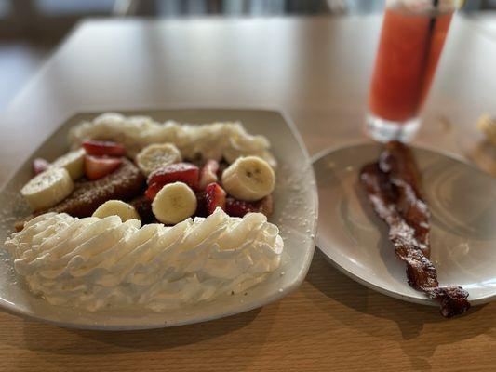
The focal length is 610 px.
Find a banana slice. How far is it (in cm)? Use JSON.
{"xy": [248, 179], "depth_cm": 42.9}
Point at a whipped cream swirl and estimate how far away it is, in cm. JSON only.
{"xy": [143, 259], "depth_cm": 36.1}
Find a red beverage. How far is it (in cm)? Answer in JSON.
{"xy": [406, 62], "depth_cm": 50.0}
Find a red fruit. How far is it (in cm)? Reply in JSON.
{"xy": [176, 175], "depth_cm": 42.6}
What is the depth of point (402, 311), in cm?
37.8
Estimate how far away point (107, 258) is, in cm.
36.0
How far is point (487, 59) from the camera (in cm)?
71.5
